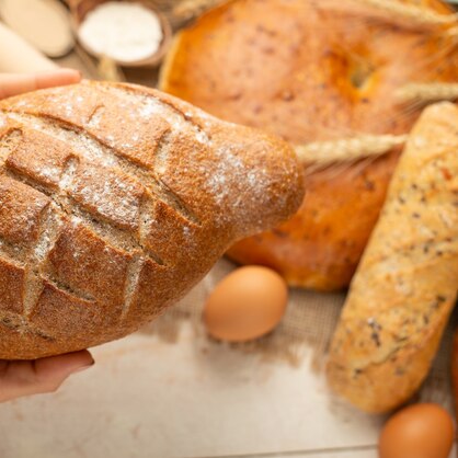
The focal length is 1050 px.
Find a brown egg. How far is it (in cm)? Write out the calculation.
Location: (245, 304)
Endpoints: (208, 331), (283, 278)
Apparent span = sqrt((283 - 208)**2 + (331 - 278)**2) = 92 px
Physical span ~ 5.7 cm
Distance from the camera = focal length * physical span / apparent span = 1050 * 5.7 / 92 = 65.1 cm
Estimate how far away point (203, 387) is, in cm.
68.7
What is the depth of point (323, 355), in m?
0.691
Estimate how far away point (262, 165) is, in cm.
54.3
